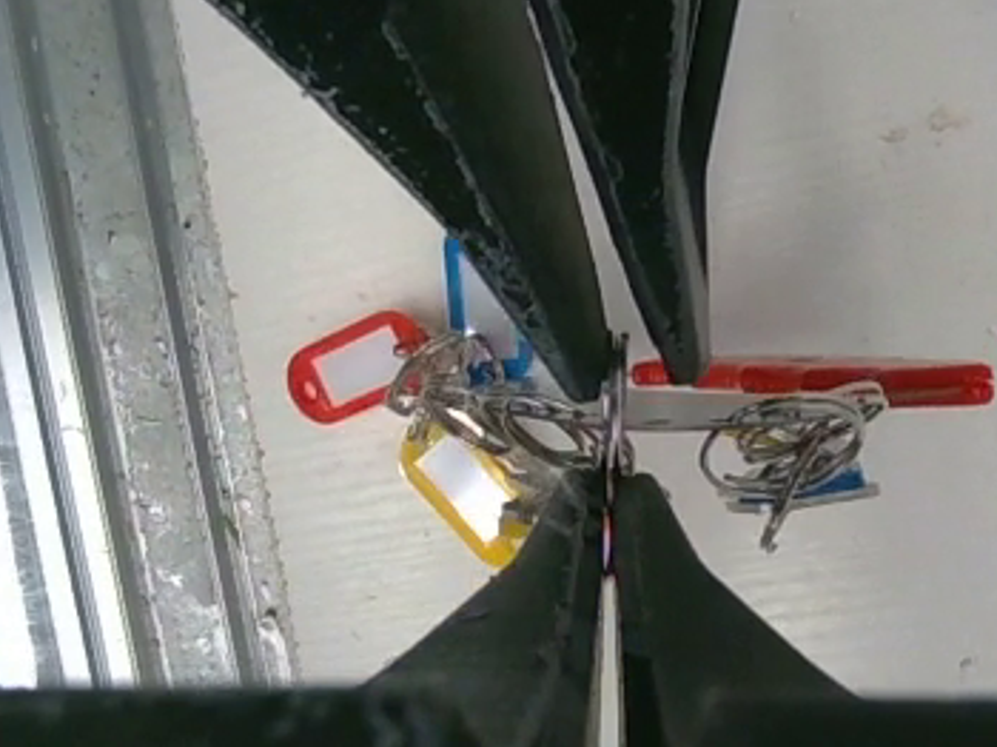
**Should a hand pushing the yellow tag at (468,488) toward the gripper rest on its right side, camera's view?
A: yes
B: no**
B

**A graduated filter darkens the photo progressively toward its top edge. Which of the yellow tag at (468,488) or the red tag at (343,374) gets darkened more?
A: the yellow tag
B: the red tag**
B

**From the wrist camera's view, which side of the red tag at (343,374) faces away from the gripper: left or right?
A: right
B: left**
B

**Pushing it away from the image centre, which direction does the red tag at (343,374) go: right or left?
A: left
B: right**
A

